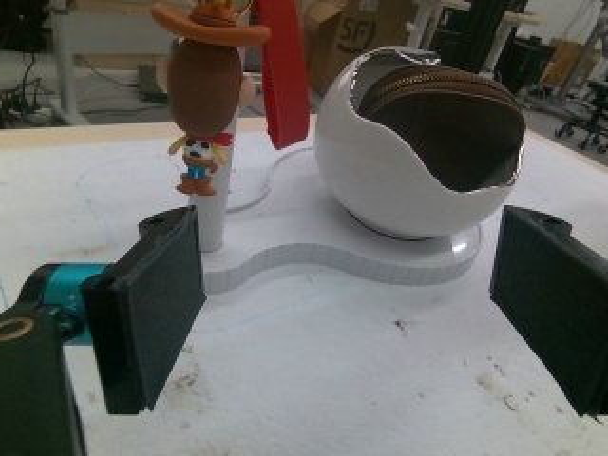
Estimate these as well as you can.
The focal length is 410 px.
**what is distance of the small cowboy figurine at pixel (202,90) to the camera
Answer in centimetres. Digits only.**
14.6

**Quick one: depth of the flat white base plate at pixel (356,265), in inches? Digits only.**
10.1

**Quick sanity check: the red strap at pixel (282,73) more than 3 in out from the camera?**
Yes

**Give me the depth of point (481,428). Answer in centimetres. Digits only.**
18.8

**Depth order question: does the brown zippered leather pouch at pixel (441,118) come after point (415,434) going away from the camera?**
Yes

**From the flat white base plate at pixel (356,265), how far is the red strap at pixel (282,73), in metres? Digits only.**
0.126

